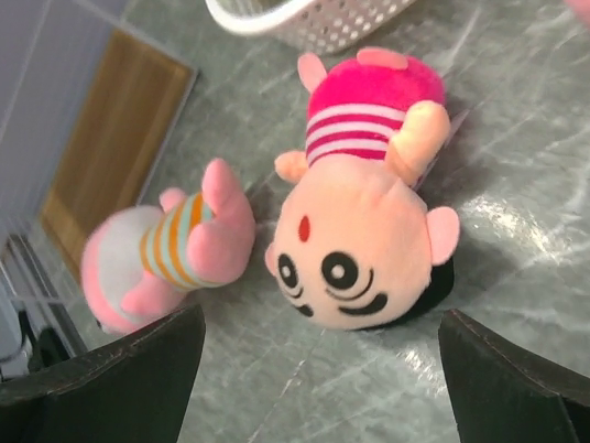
the striped shirt near [163, 242] ahead of fingertips along the gripper's axis (centimeters): 15
forward end effector travel left to the white oval basket near [319, 26] (centimeters): 24
L/R of the striped shirt near [163, 242] w.r.t. gripper: left
